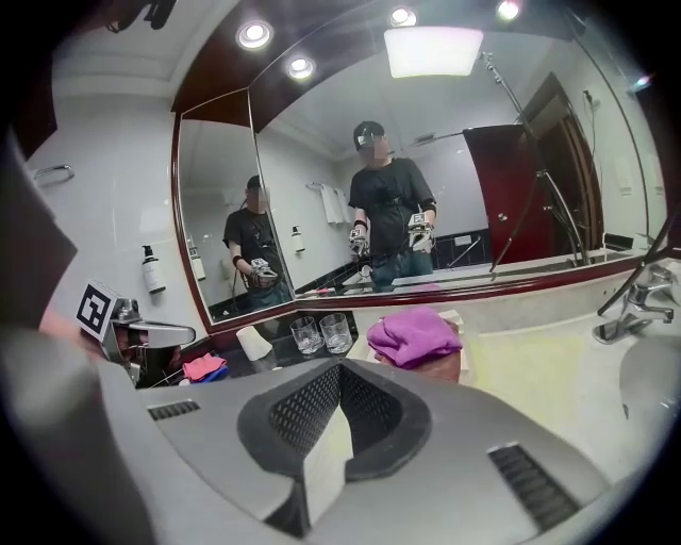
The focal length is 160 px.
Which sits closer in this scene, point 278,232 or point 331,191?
point 278,232

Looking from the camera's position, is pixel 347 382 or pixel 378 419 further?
pixel 347 382

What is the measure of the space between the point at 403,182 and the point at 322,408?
1112 mm

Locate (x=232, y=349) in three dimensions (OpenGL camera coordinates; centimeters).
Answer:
(-45.6, -30.6, -55.4)

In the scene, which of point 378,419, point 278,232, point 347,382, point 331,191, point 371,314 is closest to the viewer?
point 378,419

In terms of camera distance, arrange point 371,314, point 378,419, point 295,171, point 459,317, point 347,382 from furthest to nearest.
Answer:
point 295,171, point 371,314, point 459,317, point 347,382, point 378,419

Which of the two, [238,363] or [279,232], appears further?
[279,232]

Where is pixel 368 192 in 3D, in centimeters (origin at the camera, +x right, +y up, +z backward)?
(17.4, 55.7, -98.1)

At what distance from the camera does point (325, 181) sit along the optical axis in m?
1.47

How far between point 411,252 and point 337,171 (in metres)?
1.44

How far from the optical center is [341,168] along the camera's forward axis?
5.699ft

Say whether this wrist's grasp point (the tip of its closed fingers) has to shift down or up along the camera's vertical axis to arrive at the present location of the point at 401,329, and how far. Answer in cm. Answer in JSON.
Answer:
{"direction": "down", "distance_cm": 4.9}

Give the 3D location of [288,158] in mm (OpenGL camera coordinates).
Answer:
(-425, 939, -1068)

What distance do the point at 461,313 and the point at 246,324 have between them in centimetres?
70.0

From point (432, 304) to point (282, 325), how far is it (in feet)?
1.71

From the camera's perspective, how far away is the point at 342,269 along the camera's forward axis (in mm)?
1538

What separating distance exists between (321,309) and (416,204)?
87.2cm

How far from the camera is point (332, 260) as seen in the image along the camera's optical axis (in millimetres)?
1412

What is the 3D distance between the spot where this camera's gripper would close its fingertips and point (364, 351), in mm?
342

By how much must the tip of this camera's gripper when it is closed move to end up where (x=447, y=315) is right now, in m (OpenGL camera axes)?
(0.240, -0.035, -0.206)

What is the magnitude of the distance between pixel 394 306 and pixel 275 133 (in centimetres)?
146.3

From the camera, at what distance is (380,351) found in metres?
0.30

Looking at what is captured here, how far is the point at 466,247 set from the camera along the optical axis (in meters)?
2.02

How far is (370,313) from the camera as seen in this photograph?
443 mm

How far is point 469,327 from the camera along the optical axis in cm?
32.2

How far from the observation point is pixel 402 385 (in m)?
0.07

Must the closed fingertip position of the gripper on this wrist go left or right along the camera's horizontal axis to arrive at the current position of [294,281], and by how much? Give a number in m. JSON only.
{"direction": "left", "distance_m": 0.298}
